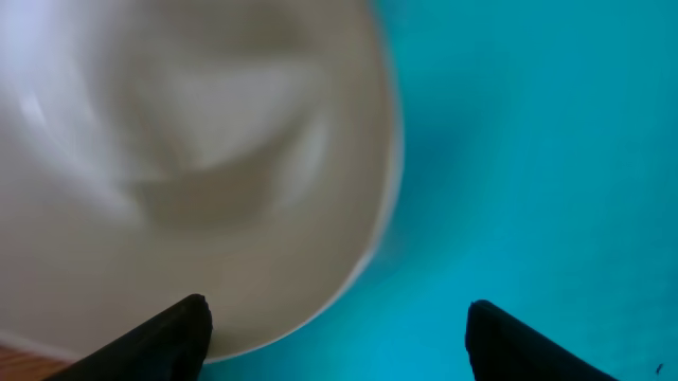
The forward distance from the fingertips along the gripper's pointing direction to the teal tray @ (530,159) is 1.8 in.
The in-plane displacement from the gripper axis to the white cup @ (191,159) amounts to 2.0 in left and 1.2 in up.
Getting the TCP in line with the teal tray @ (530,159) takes 2.7 in right and 1.1 in up.
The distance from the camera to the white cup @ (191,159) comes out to 4.6 in.
